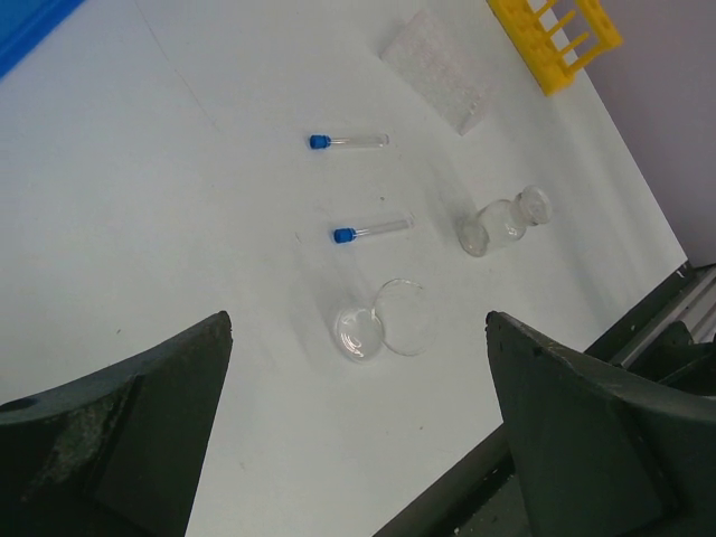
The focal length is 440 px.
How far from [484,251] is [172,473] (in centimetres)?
40.5

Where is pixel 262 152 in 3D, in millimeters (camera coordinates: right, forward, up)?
(-88, 384, 105)

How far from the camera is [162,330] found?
303mm

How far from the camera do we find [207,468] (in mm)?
291

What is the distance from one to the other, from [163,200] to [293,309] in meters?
0.129

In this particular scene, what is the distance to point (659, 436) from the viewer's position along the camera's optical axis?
62 millimetres

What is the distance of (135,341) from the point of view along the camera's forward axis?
0.962ft

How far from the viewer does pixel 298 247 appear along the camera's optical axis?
37.4 centimetres

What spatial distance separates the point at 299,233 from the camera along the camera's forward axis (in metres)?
0.378

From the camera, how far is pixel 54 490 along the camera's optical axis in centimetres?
6.5

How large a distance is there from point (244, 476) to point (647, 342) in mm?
530

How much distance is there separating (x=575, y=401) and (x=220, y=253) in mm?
298

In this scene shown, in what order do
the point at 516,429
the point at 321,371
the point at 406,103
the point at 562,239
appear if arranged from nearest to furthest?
the point at 516,429 → the point at 321,371 → the point at 406,103 → the point at 562,239

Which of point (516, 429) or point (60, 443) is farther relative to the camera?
point (516, 429)

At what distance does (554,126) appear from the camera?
62.7 centimetres

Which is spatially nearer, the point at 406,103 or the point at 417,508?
the point at 417,508

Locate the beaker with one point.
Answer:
(382, 323)

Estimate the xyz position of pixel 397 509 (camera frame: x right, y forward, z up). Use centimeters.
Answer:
(2.9, 34.6, -18.9)
